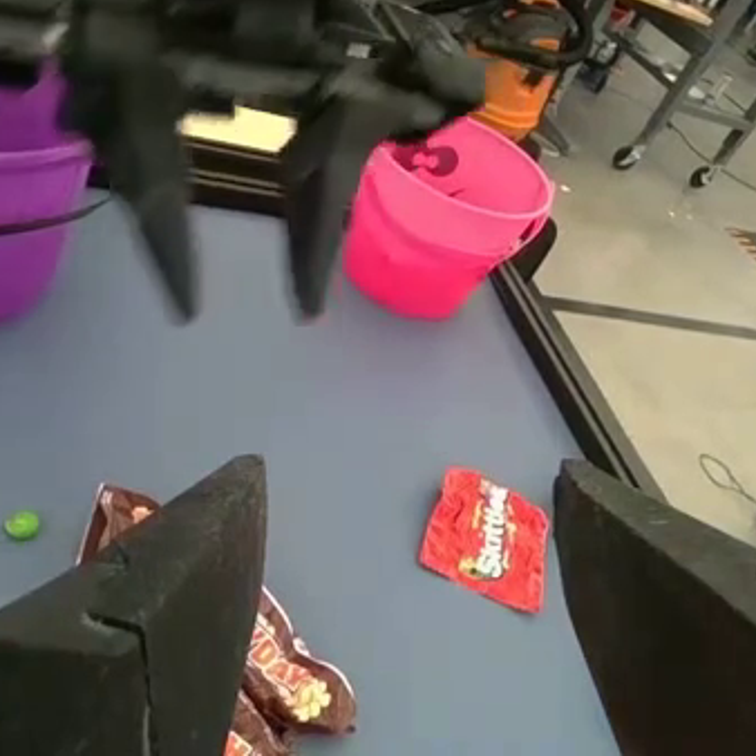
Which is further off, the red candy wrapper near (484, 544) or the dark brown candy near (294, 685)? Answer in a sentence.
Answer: Comparing the red candy wrapper near (484, 544) with the dark brown candy near (294, 685), the object at greater depth is the red candy wrapper.
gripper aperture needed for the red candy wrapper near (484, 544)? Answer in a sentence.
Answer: The breadth of the red candy wrapper near (484, 544) is about 7.2 centimetres.
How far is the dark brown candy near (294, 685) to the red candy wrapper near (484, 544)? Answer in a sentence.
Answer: The vector from the dark brown candy near (294, 685) to the red candy wrapper near (484, 544) has a length of 15.3 centimetres.
